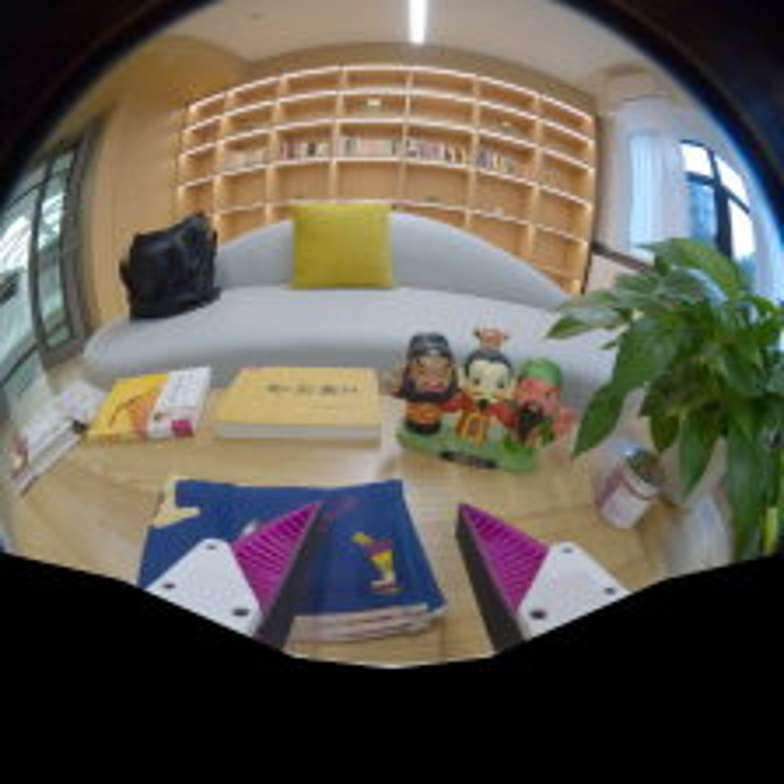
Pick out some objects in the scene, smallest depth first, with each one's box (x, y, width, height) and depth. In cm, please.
1. folded blue cloth: [136, 480, 308, 136], 21.6 cm
2. white can: [595, 444, 70, 84], 23.2 cm
3. colorful figurine: [504, 357, 70, 95], 29.6 cm
4. colorful figurine: [444, 329, 70, 115], 30.2 cm
5. colorful figurine: [382, 332, 76, 102], 31.3 cm
6. yellow book: [88, 368, 122, 73], 34.0 cm
7. yellow book: [214, 368, 168, 73], 36.4 cm
8. black leather bag: [119, 214, 101, 104], 72.2 cm
9. yellow pillow: [290, 203, 106, 87], 105.4 cm
10. light gray sofa: [84, 214, 528, 206], 122.7 cm

